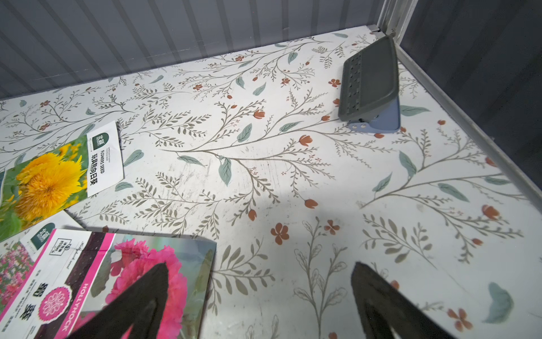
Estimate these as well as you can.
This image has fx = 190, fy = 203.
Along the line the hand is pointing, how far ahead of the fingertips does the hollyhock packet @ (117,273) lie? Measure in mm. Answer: 48 millimeters along the approach axis.
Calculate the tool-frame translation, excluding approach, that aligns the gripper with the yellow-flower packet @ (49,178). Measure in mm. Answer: Move the gripper 272 millimeters left and 33 millimeters down.
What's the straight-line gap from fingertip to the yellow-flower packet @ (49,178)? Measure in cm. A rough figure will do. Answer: 31 centimeters.
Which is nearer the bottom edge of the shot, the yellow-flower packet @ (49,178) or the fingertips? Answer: The fingertips are nearer the bottom of the shot than the yellow-flower packet @ (49,178).
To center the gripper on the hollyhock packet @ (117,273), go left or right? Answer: Left, that's it.
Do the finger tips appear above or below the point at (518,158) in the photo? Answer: The finger tips appear below the point at (518,158) in the photo.
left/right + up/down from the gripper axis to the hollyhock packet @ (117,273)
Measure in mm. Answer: The in-plane displacement from the gripper axis to the hollyhock packet @ (117,273) amounts to 131 millimeters left and 67 millimeters down.
